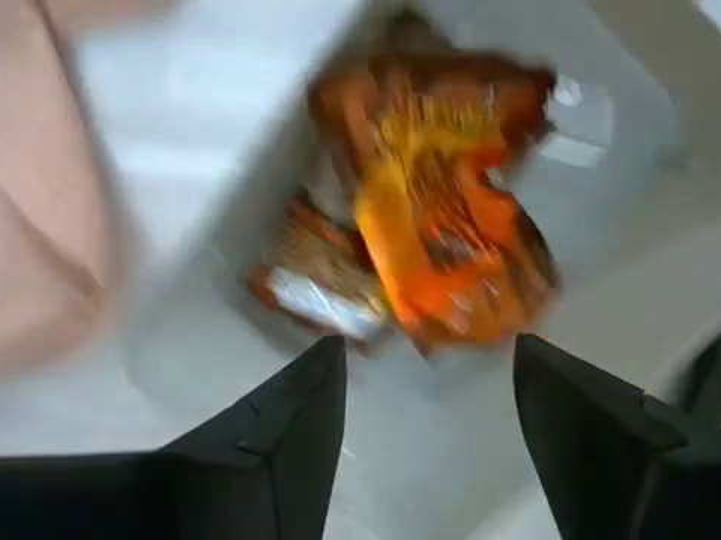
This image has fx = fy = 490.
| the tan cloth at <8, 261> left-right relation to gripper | left |
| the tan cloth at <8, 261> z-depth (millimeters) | 200 |
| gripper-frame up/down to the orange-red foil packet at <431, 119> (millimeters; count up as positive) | 47 |
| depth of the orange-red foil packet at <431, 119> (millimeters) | 155 |
